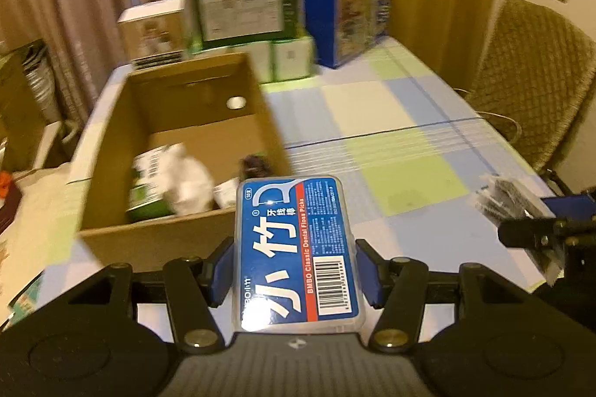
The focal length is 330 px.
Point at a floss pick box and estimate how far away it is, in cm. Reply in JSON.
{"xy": [299, 254], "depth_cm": 13.4}
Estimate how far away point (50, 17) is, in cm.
114.2
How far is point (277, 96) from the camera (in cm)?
64.5
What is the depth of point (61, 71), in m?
1.33
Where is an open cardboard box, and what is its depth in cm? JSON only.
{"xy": [157, 238], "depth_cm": 26.3}
